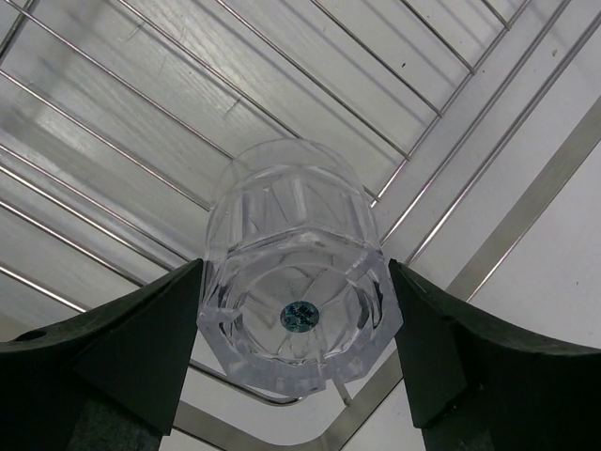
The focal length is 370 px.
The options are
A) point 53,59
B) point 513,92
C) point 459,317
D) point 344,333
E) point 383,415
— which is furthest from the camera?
point 383,415

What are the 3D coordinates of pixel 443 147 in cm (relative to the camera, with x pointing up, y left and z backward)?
(5.0, -8.8, -24.0)

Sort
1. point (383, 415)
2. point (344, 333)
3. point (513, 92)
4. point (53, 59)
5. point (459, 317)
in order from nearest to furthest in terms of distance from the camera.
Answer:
point (459, 317)
point (344, 333)
point (53, 59)
point (513, 92)
point (383, 415)

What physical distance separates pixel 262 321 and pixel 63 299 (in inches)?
6.68

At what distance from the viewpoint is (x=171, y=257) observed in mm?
230

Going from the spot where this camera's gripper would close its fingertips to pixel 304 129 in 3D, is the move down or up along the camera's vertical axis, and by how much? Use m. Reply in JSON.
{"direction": "up", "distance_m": 0.076}

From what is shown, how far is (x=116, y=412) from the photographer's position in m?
0.08

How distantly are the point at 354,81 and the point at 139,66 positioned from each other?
0.12 meters

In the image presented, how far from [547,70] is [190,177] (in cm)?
23.9

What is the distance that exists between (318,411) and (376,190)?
168 millimetres

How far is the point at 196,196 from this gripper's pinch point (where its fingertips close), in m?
0.10

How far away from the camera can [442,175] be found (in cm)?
24.4

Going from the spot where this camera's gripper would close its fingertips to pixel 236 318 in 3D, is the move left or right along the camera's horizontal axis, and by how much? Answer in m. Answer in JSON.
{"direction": "left", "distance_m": 0.019}

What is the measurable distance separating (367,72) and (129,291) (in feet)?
0.66

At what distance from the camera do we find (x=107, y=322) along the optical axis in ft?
0.28

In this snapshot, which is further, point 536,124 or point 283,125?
point 536,124

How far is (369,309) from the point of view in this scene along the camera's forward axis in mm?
128

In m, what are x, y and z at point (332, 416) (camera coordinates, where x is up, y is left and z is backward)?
(-0.145, -0.019, -0.275)

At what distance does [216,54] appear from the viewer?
20.8 cm

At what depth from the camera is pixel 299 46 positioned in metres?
0.21

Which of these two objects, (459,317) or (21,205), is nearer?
(459,317)

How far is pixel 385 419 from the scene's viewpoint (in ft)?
0.93

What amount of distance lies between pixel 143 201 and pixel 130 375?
0.494 ft

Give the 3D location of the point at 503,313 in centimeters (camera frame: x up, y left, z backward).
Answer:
(-6.8, -14.8, -27.7)

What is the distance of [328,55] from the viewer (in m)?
0.22

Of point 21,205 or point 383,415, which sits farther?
point 383,415

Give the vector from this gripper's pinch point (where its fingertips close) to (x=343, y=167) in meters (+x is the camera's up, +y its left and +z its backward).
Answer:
(0.054, -0.027, -0.083)
